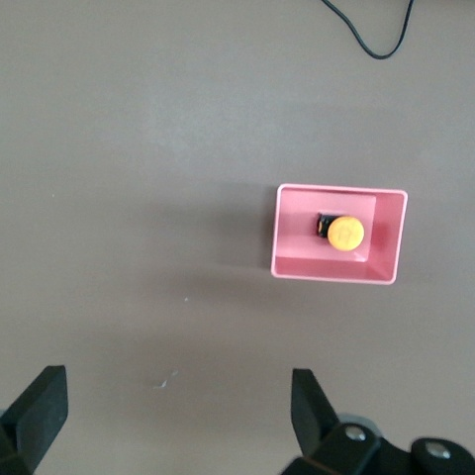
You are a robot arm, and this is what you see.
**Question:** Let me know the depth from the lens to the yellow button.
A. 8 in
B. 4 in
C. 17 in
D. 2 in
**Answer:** C.

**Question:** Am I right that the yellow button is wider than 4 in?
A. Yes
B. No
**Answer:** B.

